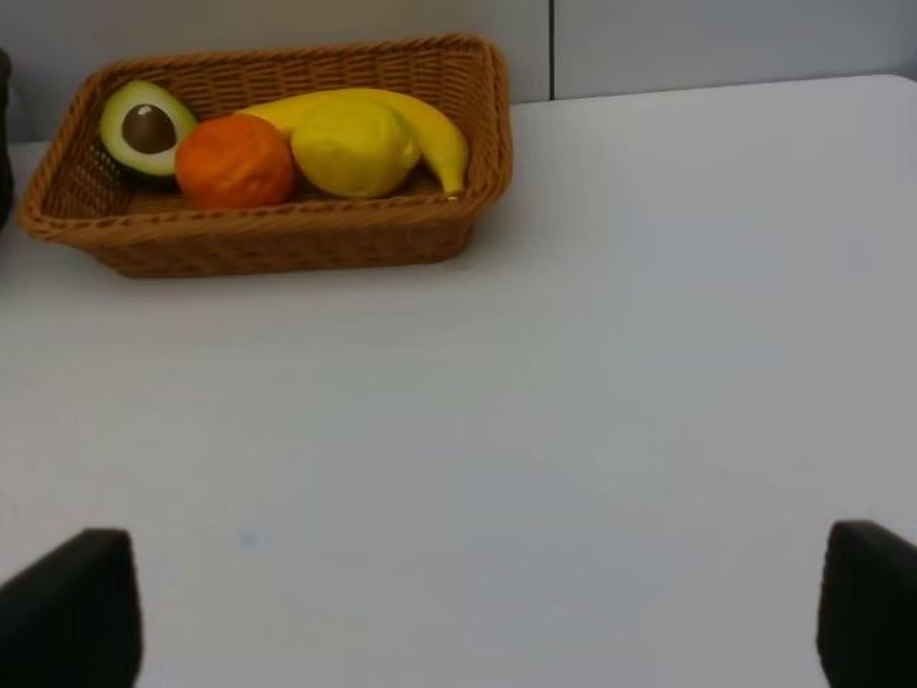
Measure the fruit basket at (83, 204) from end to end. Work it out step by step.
Real span ≈ 29.5 cm
Opposite edges: (33, 178), (510, 144)
Apparent span = √((510 - 33)² + (178 - 144)²) = 478 px
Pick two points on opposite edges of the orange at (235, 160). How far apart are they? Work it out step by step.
Real span ≈ 7.2 cm
Opposite edges: (176, 163), (292, 159)
Apparent span = √((292 - 176)² + (163 - 159)²) = 116 px
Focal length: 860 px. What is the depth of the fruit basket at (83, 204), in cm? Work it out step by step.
Depth = focal length × real span / apparent span = 860 × 29.5 / 478 = 53.1 cm
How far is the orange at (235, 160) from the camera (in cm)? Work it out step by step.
Depth = focal length × real span / apparent span = 860 × 7.2 / 116 = 53.4 cm
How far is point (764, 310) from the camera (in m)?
0.50
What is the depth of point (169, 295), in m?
0.56
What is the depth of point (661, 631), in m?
0.38
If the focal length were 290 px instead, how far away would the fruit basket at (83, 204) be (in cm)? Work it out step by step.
Depth = focal length × real span / apparent span = 290 × 29.5 / 478 = 17.9 cm
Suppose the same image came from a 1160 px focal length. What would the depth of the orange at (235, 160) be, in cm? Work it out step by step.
Depth = focal length × real span / apparent span = 1160 × 7.2 / 116 = 72.0 cm
